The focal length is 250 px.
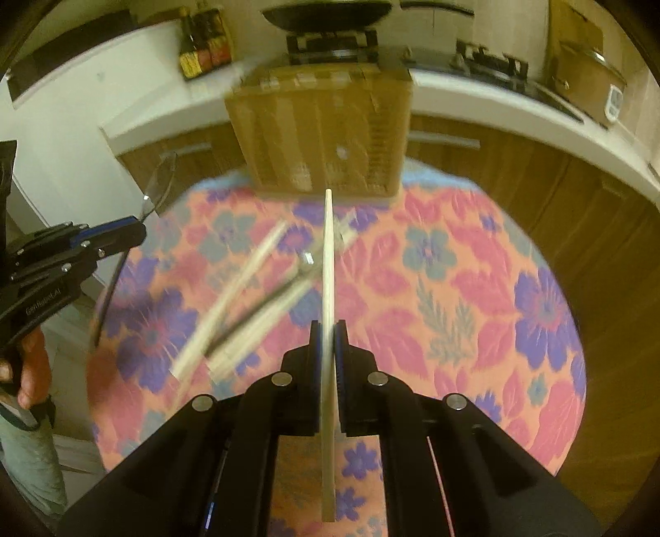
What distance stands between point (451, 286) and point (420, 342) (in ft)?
0.215

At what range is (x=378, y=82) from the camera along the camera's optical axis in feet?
0.537

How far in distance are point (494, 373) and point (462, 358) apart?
0.119ft

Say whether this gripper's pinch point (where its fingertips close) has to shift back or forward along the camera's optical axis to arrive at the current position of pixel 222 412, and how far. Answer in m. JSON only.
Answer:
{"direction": "back", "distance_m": 0.064}

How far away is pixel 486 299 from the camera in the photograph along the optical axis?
0.211 m

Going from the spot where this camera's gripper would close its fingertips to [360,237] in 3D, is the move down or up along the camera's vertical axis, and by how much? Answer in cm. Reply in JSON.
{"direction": "up", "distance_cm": 6.9}

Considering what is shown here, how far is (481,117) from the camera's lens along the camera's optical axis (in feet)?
0.929

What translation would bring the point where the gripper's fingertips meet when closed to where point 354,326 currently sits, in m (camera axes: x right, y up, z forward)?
(0.021, -0.013, 0.083)

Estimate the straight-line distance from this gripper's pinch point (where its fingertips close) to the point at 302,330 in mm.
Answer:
90

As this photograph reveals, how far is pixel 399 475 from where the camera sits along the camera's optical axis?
0.042 meters

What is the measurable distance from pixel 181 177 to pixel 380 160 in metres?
0.469

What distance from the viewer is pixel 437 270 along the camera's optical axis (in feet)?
0.765

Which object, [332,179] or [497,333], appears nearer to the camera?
[497,333]

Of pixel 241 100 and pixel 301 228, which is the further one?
pixel 301 228

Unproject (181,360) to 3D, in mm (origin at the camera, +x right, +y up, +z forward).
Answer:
(-139, -87, 200)

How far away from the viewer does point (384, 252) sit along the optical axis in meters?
0.249

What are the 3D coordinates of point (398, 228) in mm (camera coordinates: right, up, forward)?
(75, 44, 264)

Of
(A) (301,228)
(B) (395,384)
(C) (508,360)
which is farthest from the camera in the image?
(A) (301,228)

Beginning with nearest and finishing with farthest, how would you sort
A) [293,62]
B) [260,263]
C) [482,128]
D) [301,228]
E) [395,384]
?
[395,384]
[260,263]
[301,228]
[482,128]
[293,62]

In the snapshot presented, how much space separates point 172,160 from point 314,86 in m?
0.428

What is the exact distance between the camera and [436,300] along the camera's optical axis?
0.217m

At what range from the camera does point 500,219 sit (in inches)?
10.24

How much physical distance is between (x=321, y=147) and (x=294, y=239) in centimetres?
10.1

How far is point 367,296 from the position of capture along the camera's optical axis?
0.226 m

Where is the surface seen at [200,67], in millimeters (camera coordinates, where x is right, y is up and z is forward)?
(-380, 596, 500)

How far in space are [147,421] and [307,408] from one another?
22.7 centimetres
